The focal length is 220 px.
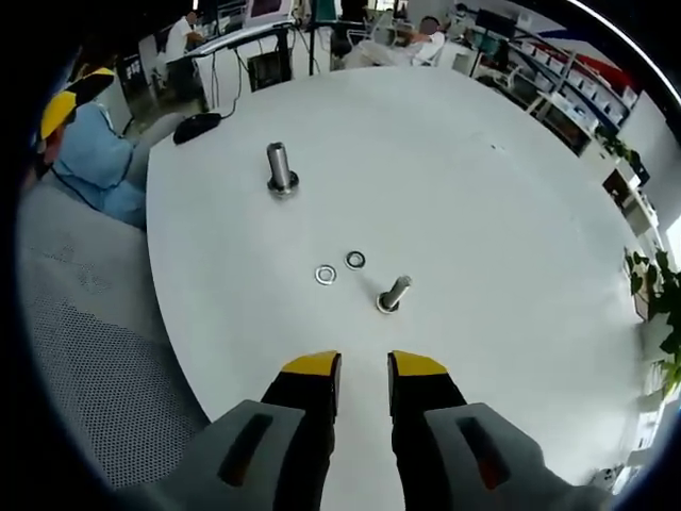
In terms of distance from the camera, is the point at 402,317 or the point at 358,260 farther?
the point at 358,260

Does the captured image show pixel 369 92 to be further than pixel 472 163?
Yes

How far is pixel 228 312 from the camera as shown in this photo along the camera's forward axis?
17.7cm

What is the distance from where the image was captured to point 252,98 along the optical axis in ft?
1.279

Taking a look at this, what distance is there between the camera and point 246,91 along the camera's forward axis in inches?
53.80

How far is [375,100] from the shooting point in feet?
1.288

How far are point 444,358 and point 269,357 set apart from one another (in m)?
0.149

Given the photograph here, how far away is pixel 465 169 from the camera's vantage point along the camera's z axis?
0.300 m

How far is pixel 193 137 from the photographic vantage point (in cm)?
30.9

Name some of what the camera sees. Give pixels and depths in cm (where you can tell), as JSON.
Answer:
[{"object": "black mouse", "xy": [197, 128], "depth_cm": 30.4}, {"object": "white round table", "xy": [479, 192], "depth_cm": 27.8}, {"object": "blue sleeve", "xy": [96, 160]}, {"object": "short threaded stud", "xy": [393, 294], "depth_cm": 16.1}]

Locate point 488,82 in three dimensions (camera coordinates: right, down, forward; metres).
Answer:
(2.453, -3.177, 2.691)

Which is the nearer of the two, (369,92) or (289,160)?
(289,160)

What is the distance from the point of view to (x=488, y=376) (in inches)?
6.44

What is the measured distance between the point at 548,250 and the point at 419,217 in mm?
216

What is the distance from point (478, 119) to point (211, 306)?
625mm

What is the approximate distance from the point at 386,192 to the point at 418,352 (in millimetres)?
179

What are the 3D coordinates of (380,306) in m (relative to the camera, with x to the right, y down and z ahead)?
(0.021, 0.045, 0.189)

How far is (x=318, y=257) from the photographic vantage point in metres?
0.211
